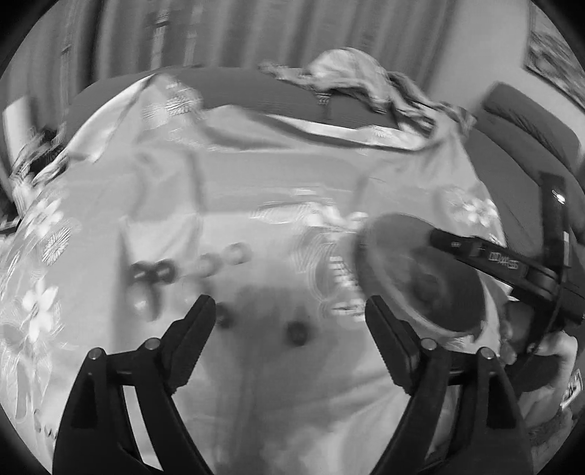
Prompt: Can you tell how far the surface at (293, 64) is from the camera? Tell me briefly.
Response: 31.1 inches.

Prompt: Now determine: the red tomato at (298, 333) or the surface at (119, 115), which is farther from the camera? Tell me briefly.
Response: The surface at (119, 115), I'd say.

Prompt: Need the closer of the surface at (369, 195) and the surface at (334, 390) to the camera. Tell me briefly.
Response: The surface at (334, 390), it seems.

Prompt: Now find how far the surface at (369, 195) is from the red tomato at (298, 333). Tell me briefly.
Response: The distance is about 13.7 inches.

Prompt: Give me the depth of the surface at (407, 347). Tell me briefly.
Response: Roughly 2.7 inches from the viewpoint.

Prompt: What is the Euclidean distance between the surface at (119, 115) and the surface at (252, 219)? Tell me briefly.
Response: The distance is about 18.0 inches.

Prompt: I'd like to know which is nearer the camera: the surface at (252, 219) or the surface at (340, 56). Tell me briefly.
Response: Closer: the surface at (252, 219)

